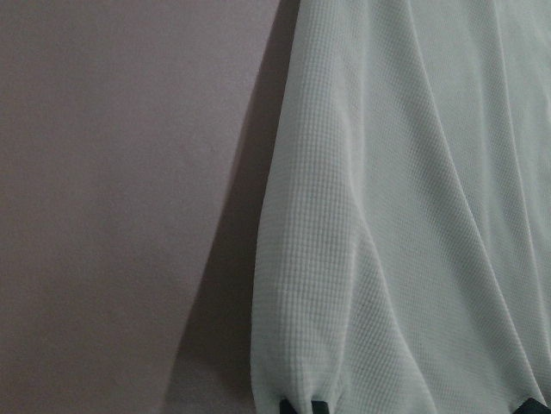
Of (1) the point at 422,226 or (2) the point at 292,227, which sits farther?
(1) the point at 422,226

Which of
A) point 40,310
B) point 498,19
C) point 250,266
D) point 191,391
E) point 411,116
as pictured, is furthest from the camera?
point 498,19

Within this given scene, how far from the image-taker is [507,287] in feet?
0.970

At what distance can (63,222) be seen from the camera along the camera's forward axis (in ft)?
0.461

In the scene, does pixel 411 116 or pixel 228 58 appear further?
pixel 411 116

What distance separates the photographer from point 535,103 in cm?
35.2

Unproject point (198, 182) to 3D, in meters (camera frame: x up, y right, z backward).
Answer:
(0.011, -0.033, -0.170)

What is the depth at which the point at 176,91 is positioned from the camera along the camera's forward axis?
0.551 feet

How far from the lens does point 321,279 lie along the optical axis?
15.6 centimetres

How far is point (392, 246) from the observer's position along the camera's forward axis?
0.760 feet

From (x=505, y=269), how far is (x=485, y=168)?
7.7cm

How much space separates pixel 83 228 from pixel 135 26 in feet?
0.274

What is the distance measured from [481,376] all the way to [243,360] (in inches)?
7.11

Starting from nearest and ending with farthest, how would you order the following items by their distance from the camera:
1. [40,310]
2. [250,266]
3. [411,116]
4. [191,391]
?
1. [40,310]
2. [191,391]
3. [250,266]
4. [411,116]

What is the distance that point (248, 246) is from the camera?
180 millimetres

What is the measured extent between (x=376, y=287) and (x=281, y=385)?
65 millimetres

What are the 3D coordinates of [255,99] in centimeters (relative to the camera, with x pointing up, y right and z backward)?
(5.2, -1.0, -19.0)

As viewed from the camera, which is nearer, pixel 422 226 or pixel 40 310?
pixel 40 310

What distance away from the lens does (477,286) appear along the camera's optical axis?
0.267 m

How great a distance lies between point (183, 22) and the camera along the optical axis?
173 millimetres

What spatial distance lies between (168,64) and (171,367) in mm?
123

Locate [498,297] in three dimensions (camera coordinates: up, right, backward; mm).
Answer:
(-60, 151, -272)
